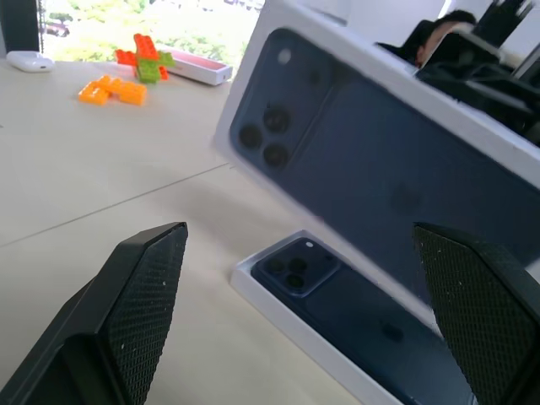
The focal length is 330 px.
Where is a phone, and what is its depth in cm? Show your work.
Position in the image: (289, 126)
Edge pixels: (344, 237), (424, 116)
Size in the image = √((424 − 344)² + (237 − 116)²) = 145 px
Physical size ≈ 7.9 cm
Distance = focal length × physical size ÷ size in the image = 330 × 7.9 ÷ 145 = 18.0 cm
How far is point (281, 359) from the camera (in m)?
0.205
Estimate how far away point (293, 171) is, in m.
0.198
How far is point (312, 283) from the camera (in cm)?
24.4
